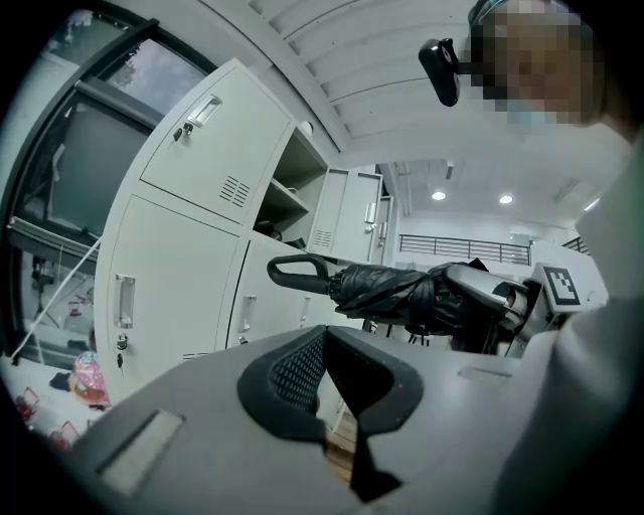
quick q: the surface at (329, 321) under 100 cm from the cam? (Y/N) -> Y
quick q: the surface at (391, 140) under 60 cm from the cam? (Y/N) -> N
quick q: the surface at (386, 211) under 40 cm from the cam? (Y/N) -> N
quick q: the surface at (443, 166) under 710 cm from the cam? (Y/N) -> Y
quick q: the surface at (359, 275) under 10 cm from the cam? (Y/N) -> N
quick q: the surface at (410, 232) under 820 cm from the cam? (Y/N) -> Y
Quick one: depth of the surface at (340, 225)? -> 60.1 cm
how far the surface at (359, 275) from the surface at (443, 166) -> 537.3 cm
